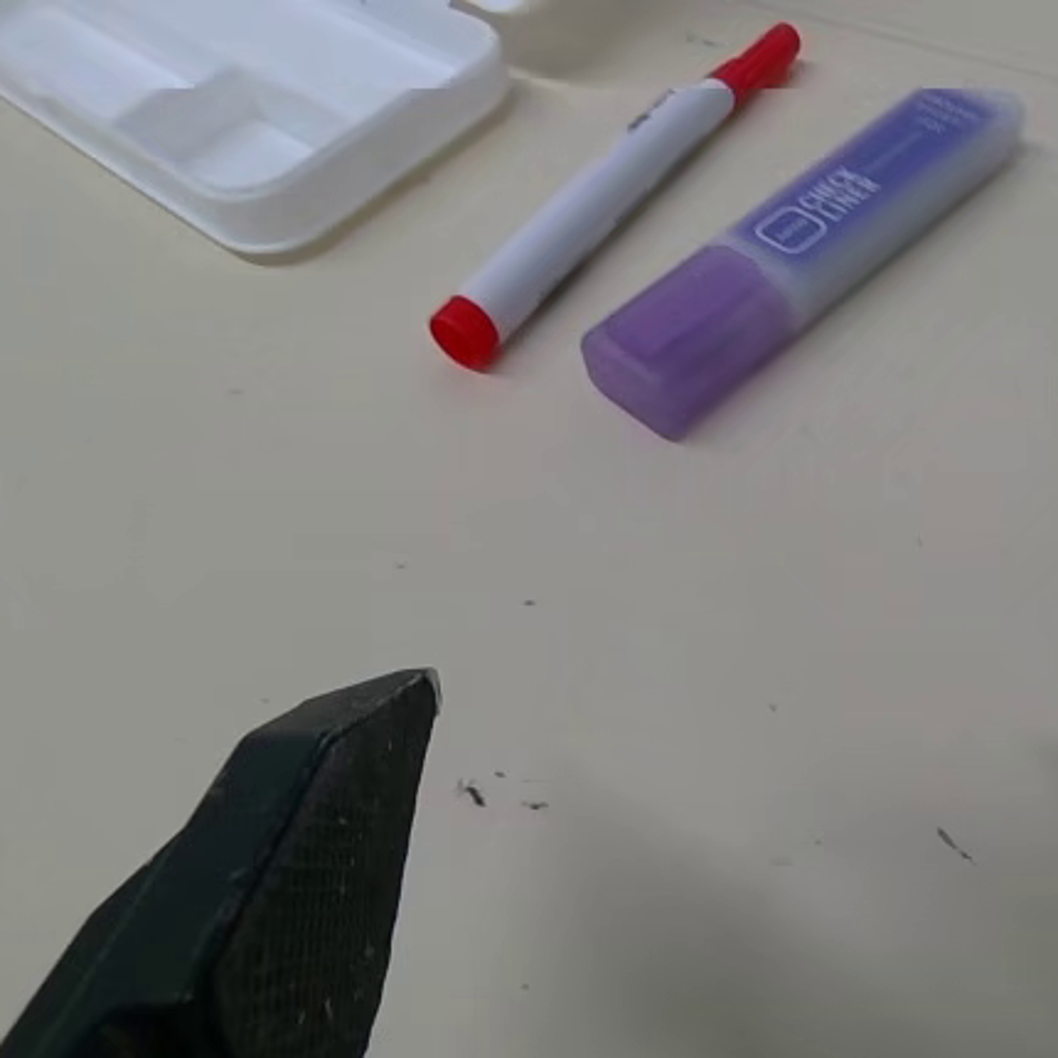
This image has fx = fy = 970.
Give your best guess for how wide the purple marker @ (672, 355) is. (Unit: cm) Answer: ~2.4 cm
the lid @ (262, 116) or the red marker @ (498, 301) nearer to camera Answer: the red marker
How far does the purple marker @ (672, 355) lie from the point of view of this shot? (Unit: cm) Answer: ~18.2 cm
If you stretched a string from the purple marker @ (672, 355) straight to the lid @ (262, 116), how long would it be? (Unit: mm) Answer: ~145 mm
